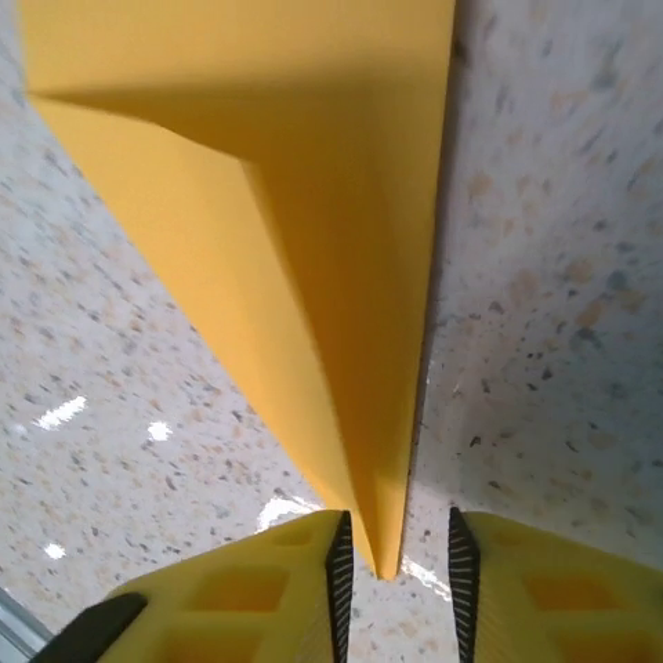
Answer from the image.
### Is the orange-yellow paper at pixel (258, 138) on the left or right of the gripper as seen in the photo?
left

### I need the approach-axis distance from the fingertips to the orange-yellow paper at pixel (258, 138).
33 mm

